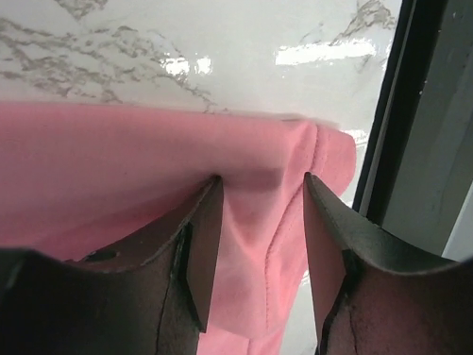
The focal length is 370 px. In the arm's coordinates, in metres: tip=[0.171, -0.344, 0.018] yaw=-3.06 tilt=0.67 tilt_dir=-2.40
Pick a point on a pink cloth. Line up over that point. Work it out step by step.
Pink cloth: pixel (58, 179)
Spot straight below the gripper: (255, 181)
Error right in the image ≈ -0.067 m
Error up in the image ≈ 0.024 m
Image right, in the arm's axes = (cos(yaw), sin(yaw)) = (cos(-3.06), sin(-3.06)) = (-0.997, -0.082)
Image up, in the arm's axes = (-sin(yaw), cos(yaw)) = (0.082, -0.997)
Move = error right × image right + error up × image up = -0.067 × (-0.997, -0.082) + 0.024 × (0.082, -0.997) = (0.069, -0.018) m
Goal = tip + move = (0.171, -0.344) + (0.069, -0.018) = (0.240, -0.362) m
Distance to move = √(0.069² + (-0.018)²) = 0.071 m
Lined up already (within 0.02 m)? 0.071 ≥ 0.02, so no
